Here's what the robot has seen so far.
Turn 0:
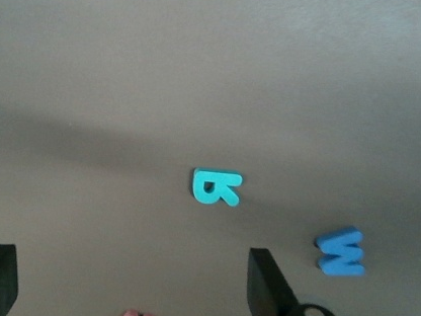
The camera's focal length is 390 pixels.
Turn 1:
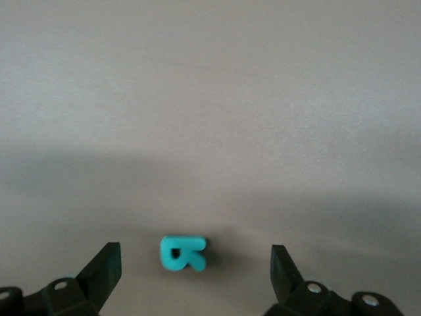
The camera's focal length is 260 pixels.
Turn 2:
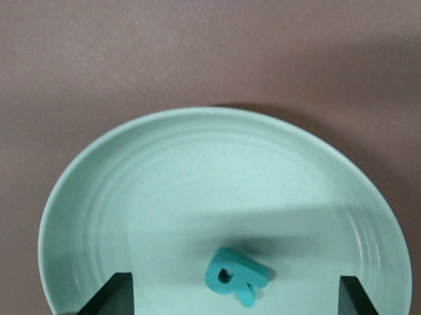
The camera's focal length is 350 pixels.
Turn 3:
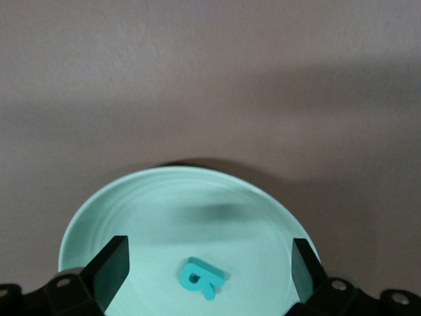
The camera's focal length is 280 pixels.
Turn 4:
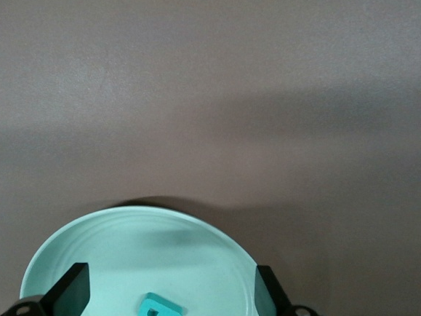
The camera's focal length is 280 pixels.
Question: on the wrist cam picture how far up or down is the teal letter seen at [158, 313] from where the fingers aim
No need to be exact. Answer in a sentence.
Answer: Move 2 inches down.

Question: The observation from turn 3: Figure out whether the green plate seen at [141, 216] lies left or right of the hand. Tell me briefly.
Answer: Left, as far as I can tell.

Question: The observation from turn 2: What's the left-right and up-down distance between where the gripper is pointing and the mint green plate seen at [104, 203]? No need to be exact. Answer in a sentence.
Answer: Shift it 3 inches left and 1 inch up.

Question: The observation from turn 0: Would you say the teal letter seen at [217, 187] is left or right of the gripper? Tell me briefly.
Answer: Going by the photo, right.

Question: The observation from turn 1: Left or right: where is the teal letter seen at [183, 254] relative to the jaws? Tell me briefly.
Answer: Left!

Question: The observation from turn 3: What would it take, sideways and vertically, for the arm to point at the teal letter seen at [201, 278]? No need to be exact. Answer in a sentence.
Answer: Move 0 inches left and 2 inches down to align with the teal letter seen at [201, 278].

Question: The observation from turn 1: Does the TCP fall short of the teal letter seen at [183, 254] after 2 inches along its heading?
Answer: No.

